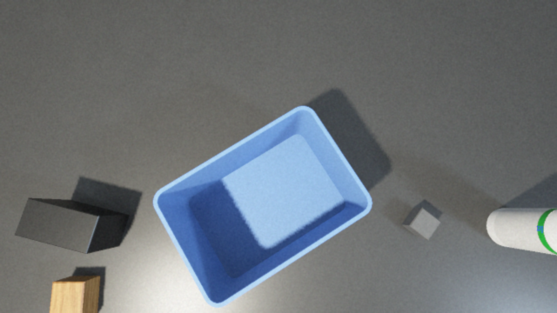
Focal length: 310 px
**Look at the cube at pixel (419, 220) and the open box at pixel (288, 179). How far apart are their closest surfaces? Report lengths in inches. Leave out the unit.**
3.0

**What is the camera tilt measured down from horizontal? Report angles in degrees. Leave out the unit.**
80

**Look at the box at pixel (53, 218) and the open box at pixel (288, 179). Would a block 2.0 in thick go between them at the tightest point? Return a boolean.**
true

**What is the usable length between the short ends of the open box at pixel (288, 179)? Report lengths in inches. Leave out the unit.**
7.2

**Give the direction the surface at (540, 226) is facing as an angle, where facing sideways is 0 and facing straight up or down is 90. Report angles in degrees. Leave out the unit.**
0

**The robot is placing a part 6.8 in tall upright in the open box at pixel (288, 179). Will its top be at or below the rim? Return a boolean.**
false

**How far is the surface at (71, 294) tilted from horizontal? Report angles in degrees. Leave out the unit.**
0

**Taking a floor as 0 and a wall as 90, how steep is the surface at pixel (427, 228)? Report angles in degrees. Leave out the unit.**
0

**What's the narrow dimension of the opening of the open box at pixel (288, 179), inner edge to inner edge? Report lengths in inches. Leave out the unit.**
4.9

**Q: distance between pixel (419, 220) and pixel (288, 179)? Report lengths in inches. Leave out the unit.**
6.9

